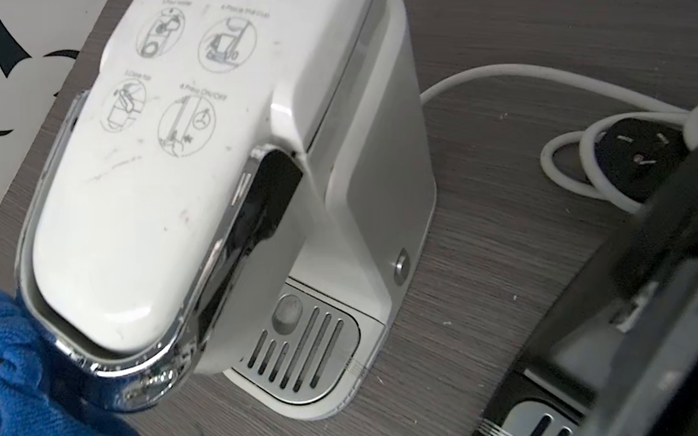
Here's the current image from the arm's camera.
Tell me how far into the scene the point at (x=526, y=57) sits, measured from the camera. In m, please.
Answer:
about 0.406 m
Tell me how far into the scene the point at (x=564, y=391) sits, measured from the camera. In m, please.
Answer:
about 0.300 m
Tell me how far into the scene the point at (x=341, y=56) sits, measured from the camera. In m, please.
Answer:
about 0.180 m
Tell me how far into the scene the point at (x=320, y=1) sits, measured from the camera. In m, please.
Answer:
about 0.174 m
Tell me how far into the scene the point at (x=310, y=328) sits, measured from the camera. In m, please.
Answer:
about 0.350 m
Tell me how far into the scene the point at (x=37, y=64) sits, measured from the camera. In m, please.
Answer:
about 0.530 m
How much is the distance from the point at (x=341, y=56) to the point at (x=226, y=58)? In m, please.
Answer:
about 0.042 m
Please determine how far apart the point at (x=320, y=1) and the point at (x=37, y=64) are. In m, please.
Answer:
about 0.541 m
